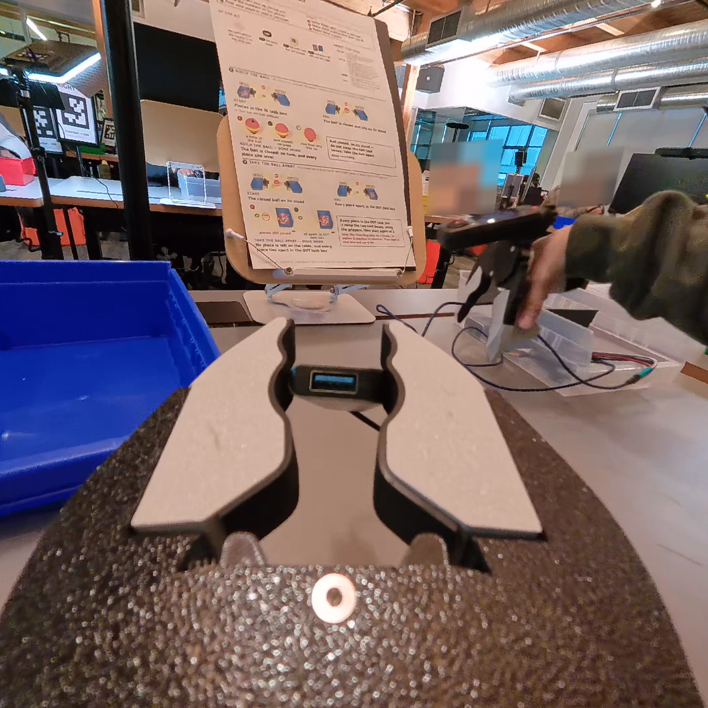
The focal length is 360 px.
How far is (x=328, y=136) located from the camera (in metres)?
0.539

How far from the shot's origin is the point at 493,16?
4173 millimetres

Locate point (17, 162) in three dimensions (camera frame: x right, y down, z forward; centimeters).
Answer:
(-138.2, -78.8, 138.4)

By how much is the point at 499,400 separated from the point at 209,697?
0.078 metres

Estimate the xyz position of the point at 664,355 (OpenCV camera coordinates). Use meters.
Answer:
(0.471, 0.001, 0.572)

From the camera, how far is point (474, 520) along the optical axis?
0.210ft

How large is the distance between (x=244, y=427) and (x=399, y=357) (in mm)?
48

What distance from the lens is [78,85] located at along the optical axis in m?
1.190

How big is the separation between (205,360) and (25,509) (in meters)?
0.156

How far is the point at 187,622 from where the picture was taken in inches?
1.79

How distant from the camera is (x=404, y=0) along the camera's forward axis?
4.912 metres

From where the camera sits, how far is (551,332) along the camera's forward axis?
20.38 inches

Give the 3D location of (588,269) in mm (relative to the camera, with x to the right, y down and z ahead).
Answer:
(254, -93, 404)

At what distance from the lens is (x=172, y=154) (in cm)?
145.4

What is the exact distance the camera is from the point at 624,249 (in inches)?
14.41

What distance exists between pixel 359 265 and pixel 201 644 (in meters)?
0.541

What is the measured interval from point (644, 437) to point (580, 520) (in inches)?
19.86

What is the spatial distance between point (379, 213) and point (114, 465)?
0.577m
